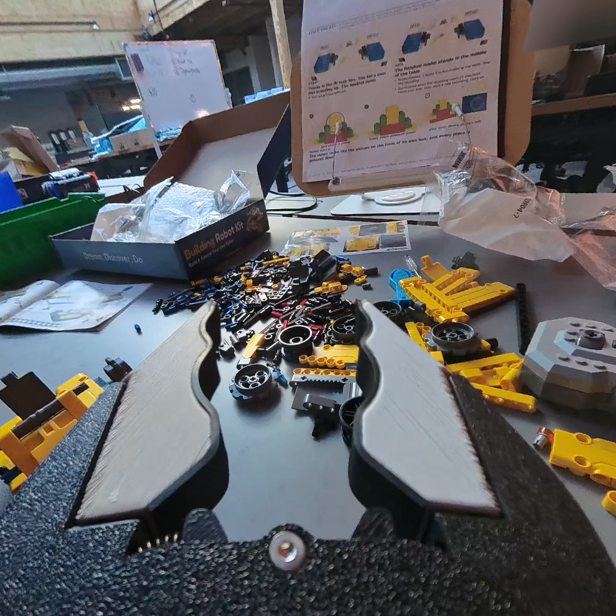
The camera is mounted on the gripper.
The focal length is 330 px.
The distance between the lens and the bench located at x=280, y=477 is 194 millimeters.
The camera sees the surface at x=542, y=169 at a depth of 2057 millimeters.
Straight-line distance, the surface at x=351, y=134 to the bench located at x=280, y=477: 526 millimeters.
